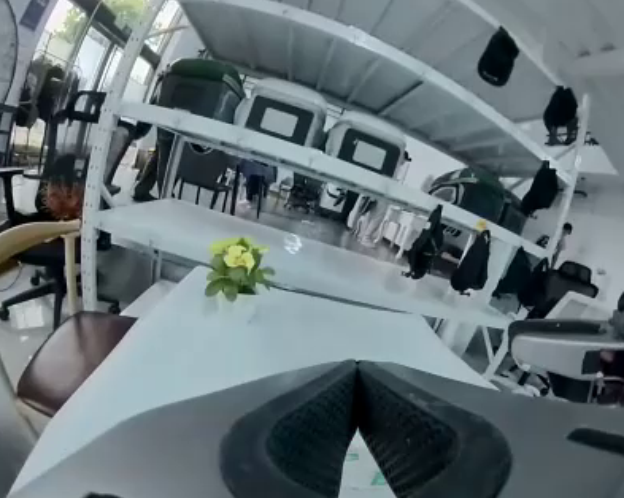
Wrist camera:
I want to know how far pixel (140, 327) is from the camera.
(A) 33.6 cm (B) 57.7 cm
(A)
I want to know how far pixel (478, 138) is from the camera.
(A) 34.9 cm (B) 92.4 cm (C) 56.8 cm
(B)
I want to know how far pixel (419, 406) is from the camera.
(A) 17.2 cm (B) 6.4 cm (C) 28.3 cm (D) 10.5 cm
(B)
I want to know how far pixel (261, 295) is from the camera.
(A) 55.8 cm (B) 350.0 cm (C) 189.8 cm (D) 103.0 cm
(A)
I want to know how far pixel (335, 257) is from the camera.
(A) 188.7 cm (B) 113.8 cm (C) 68.6 cm
(B)
I want to know how far pixel (405, 281) is from the camera.
(A) 234.6 cm (B) 112.0 cm
(B)
